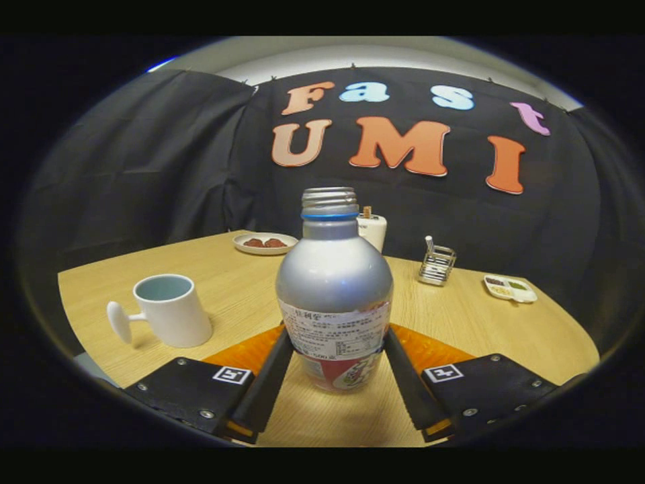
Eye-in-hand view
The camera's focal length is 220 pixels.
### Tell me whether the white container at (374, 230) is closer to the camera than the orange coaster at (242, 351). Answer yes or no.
no

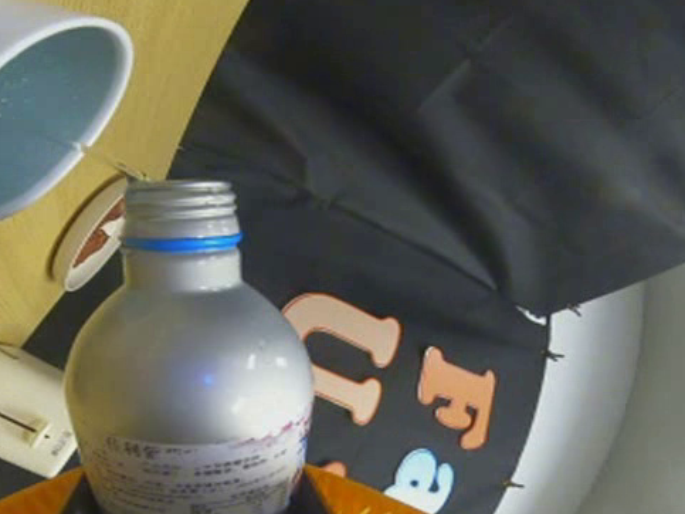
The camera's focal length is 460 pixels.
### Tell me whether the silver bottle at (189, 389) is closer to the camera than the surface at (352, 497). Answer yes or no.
yes

